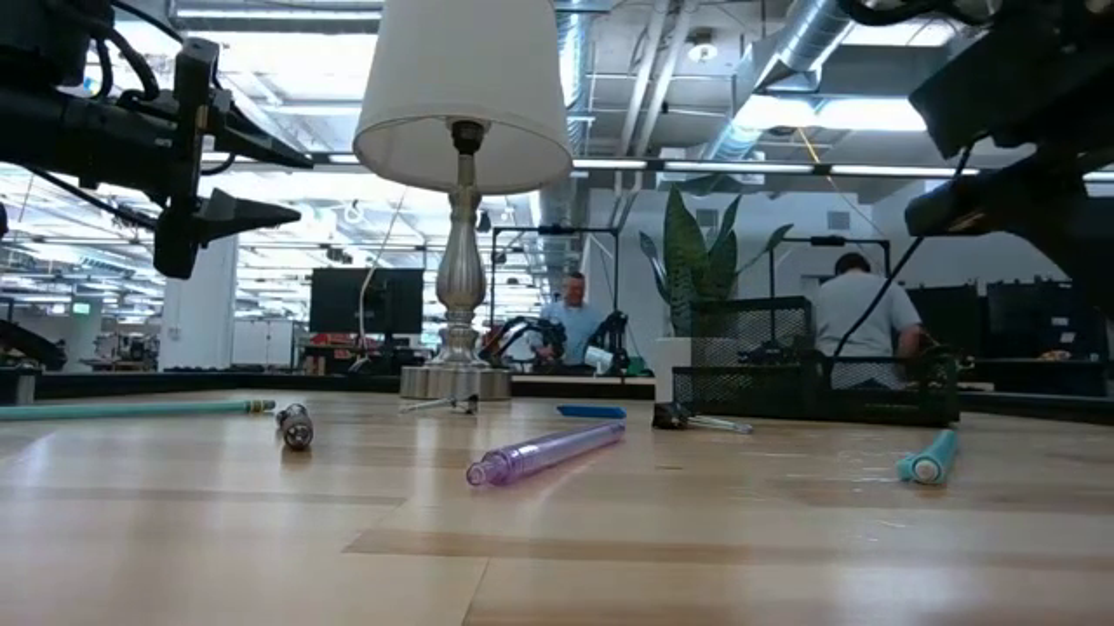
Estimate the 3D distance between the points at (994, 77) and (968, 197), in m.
0.109
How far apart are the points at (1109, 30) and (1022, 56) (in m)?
0.022
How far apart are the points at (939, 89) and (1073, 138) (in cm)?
6.8
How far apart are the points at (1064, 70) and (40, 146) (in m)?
0.554
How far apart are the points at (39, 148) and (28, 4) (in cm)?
9.4
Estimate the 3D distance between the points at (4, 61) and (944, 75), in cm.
55.2
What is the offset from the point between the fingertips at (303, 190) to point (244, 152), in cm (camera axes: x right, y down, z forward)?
-2.0, -1.7, -5.6
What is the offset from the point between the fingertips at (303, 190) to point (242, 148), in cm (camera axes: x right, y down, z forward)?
-2.0, -1.9, -5.9
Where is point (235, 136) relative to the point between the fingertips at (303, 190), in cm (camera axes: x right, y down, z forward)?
-2.0, -2.5, -6.7
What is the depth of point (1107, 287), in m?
0.234
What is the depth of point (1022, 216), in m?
0.250
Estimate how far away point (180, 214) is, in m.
0.446
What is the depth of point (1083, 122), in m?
0.248
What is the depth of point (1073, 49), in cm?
19.2
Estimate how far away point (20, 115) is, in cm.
37.1
